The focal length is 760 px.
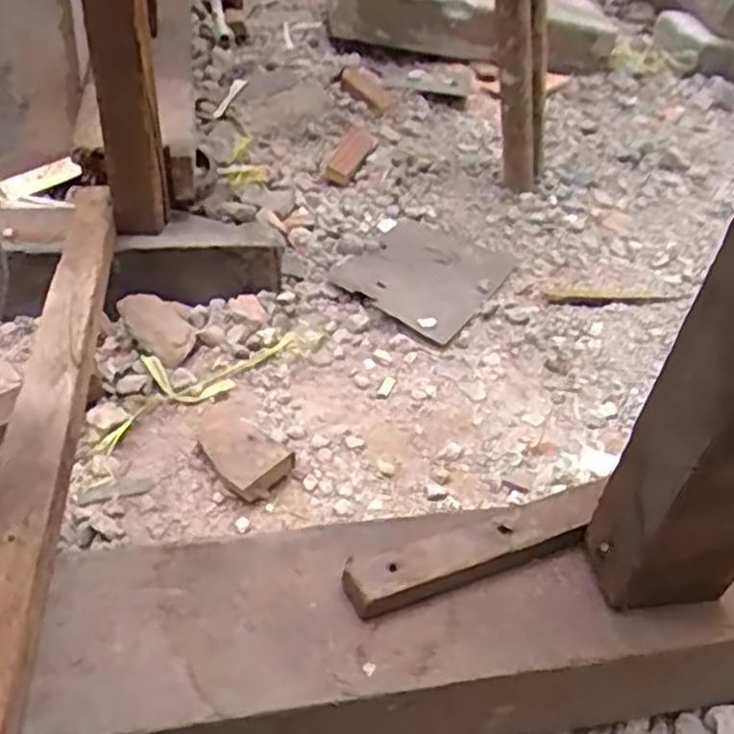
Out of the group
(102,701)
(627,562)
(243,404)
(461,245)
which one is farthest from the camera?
(461,245)

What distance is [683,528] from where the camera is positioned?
1.272 ft

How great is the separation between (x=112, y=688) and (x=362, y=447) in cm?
33.4

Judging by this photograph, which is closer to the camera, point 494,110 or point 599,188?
point 599,188

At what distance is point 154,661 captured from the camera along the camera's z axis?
0.393 metres

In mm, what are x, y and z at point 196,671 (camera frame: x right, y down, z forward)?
(-88, 157, 391)

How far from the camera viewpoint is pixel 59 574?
434mm

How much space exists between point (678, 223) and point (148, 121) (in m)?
0.720

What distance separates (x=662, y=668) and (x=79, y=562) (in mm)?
346

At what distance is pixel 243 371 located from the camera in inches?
29.43

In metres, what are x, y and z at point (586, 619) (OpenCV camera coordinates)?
(0.128, 0.147, 0.441)

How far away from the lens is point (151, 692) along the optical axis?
379 millimetres

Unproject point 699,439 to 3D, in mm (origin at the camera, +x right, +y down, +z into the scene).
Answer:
(155, 34, 352)

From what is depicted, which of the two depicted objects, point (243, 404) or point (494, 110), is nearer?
point (243, 404)

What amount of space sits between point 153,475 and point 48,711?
27.8 centimetres

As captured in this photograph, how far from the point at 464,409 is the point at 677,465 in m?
0.363

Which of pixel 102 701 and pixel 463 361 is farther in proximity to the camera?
pixel 463 361

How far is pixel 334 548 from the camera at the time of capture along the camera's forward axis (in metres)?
0.456

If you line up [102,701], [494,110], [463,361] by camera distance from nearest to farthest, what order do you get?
[102,701] → [463,361] → [494,110]

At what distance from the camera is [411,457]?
666 millimetres

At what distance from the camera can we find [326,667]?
0.401 m

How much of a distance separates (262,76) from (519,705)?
1.142 meters

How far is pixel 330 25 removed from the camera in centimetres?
148.7
